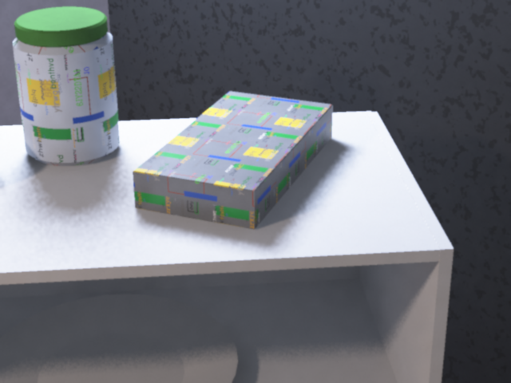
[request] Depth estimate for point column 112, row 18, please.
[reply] about 1525 millimeters
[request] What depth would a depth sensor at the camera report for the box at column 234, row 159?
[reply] about 812 millimeters
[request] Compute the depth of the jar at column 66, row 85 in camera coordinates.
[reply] about 848 millimeters
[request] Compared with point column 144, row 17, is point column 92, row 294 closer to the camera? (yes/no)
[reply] yes
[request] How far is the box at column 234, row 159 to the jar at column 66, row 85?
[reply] about 165 millimeters
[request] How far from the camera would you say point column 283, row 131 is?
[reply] about 868 millimeters
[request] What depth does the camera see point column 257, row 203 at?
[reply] about 769 millimeters
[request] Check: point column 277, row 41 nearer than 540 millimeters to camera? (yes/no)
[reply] no
